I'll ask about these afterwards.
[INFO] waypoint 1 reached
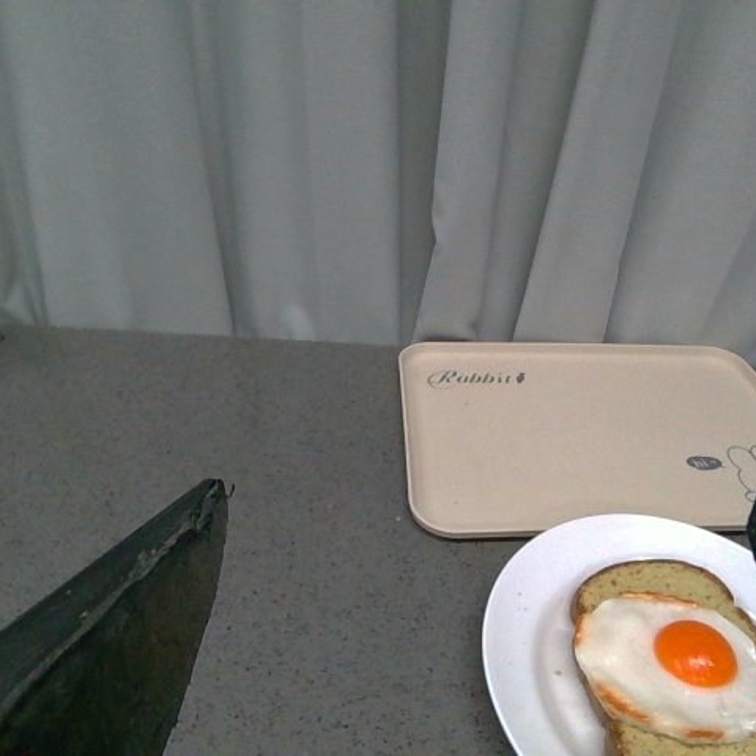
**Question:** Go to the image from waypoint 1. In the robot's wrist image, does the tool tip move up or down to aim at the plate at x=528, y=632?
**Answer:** down

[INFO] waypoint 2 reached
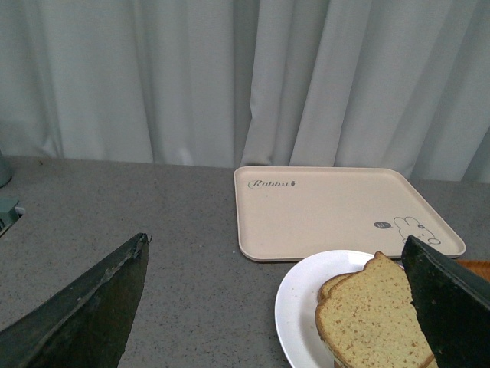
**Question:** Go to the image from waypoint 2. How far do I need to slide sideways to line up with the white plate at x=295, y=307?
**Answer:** 0.052 metres to the right

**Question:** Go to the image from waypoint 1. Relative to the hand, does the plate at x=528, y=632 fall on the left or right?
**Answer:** right

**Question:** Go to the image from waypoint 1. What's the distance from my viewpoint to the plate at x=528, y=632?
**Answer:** 0.375 metres

